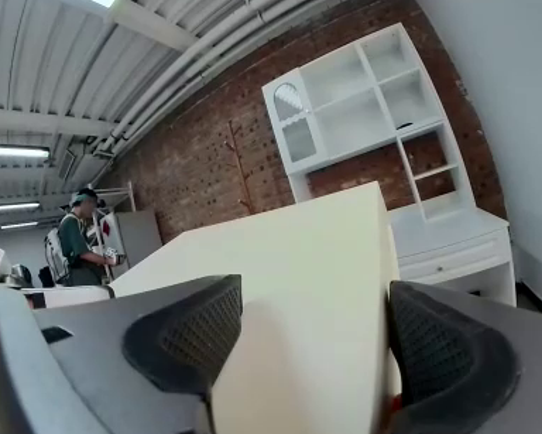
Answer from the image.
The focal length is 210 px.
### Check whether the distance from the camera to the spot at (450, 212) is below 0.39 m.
nope

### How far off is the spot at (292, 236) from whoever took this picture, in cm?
about 14.2 cm

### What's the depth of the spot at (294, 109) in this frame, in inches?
about 48.7 in

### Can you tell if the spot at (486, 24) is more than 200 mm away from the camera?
yep

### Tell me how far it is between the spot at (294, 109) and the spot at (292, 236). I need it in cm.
about 129.8 cm

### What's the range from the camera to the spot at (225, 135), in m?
about 1.986 m

